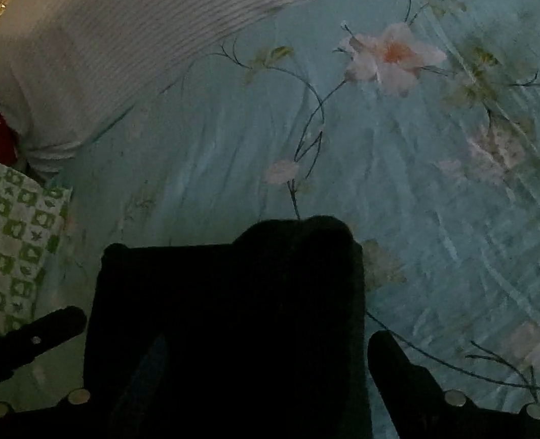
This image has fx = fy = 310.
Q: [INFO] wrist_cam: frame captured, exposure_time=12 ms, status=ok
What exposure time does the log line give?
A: 12 ms
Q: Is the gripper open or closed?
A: It looks open.
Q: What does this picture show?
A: A dark, folded-looking piece of fabric lies on a pale blue floral sheet in dim light, with white ribbed fabric and a green-and-white patterned cloth item at the left and dark gripper parts along the lower edge.
Q: What's the depth to point (483, 235), in centimeters? Just the number.
A: 16
